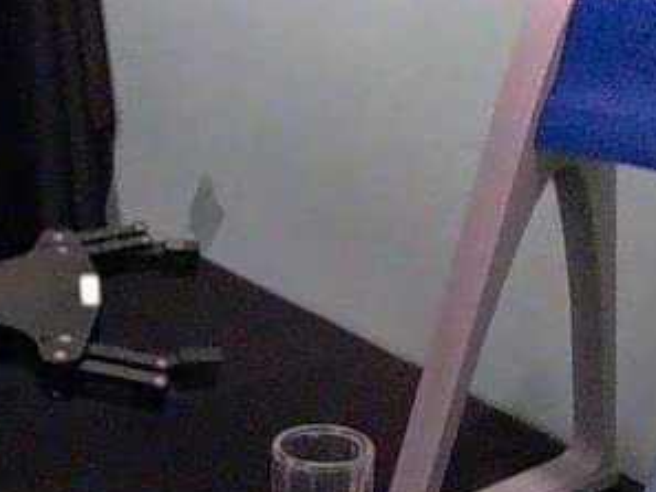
<question>How far off is the spot at 577,437 from whoever took this picture?
Options: 71.0 centimetres | 33.1 centimetres | 48.5 centimetres</question>
<answer>48.5 centimetres</answer>
<question>So how far is the spot at 361,95 from the spot at 577,437?
Options: 51.5 centimetres | 29.6 centimetres | 89.9 centimetres</question>
<answer>29.6 centimetres</answer>
<question>Which one is closer to the lens, the spot at 321,332 or the spot at 575,7, in this image?
Options: the spot at 321,332 | the spot at 575,7</question>
<answer>the spot at 575,7</answer>
<question>What depth does the camera see the spot at 135,67 at?
Options: 342.1 centimetres | 91.7 centimetres | 177.1 centimetres</question>
<answer>91.7 centimetres</answer>
<question>Which one is more in the foreground, the spot at 646,179 or the spot at 111,373?
Options: the spot at 646,179 | the spot at 111,373</question>
<answer>the spot at 111,373</answer>
<question>Using depth, how far is the spot at 646,179 from the spot at 111,373?
Options: 29.6 centimetres | 48.4 centimetres | 18.1 centimetres | 11.1 centimetres</question>
<answer>29.6 centimetres</answer>
<question>How far would I have to move to get from the spot at 135,67 to the spot at 321,332 in a straight line?
Options: 39.1 centimetres | 27.7 centimetres | 55.3 centimetres</question>
<answer>39.1 centimetres</answer>
